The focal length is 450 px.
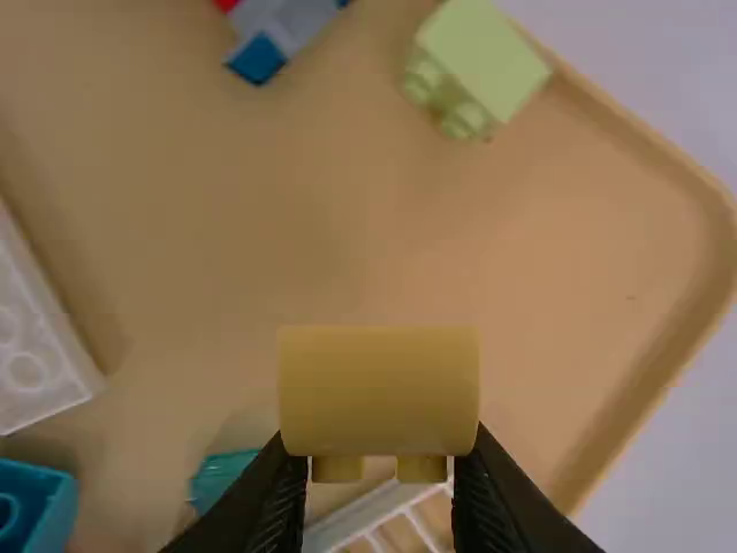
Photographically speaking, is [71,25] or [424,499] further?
[424,499]

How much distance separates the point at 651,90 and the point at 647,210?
0.04 meters

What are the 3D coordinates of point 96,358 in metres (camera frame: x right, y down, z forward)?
(-0.097, 0.027, 0.153)

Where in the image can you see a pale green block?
(479, 66)

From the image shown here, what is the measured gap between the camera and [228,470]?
0.15 meters

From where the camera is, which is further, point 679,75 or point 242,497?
point 679,75

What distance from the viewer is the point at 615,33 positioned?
0.487ft

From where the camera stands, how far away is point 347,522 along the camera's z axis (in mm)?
159

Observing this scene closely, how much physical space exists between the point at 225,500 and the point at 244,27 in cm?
11.7

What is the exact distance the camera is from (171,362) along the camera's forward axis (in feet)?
0.51

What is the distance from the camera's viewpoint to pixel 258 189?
0.483 ft

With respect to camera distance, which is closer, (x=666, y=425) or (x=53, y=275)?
(x=53, y=275)

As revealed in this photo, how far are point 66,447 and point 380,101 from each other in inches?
6.36

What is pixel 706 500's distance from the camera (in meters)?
0.18

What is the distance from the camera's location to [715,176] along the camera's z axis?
0.519ft

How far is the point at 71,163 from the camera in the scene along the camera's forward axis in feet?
0.47

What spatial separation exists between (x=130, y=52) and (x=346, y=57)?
6.7 centimetres

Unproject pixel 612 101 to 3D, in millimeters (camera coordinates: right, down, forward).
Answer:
(74, -57, 141)
